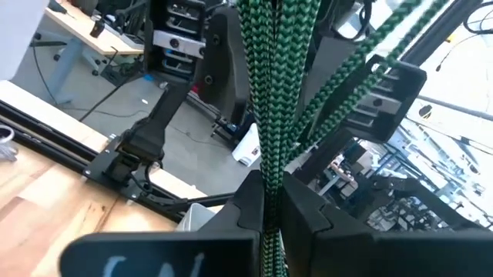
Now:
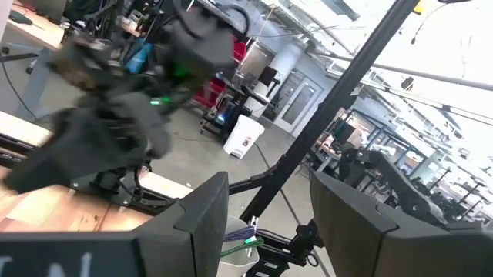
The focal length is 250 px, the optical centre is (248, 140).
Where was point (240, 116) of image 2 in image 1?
[253, 124]
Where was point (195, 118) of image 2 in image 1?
[207, 121]
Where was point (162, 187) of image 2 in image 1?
[170, 185]
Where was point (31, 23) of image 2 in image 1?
[65, 12]
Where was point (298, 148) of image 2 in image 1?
[313, 165]
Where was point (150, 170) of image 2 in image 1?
[161, 167]
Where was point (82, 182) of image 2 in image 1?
[94, 170]
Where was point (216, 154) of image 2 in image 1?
[225, 159]
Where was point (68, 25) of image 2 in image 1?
[99, 17]
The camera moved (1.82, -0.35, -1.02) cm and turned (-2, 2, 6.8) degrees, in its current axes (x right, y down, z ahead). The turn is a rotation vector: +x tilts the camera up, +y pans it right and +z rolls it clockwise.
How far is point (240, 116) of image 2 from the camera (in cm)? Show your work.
Same point in image 1: (253, 124)
Lens distortion: small
Without the rotation = (253, 124) rotated by (2, -2, -6.8) degrees = (242, 115)
Shift in x = 242 - 240 = 2 px, too small to triangulate
Estimated depth: about 370.6 cm
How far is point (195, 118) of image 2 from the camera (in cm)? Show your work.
Same point in image 1: (207, 121)
Lens distortion: small
Without the rotation = (207, 121) rotated by (2, -2, -6.8) degrees = (195, 118)
Shift in x = 195 - 195 = 0 px, too small to triangulate
Estimated depth: about 443.4 cm
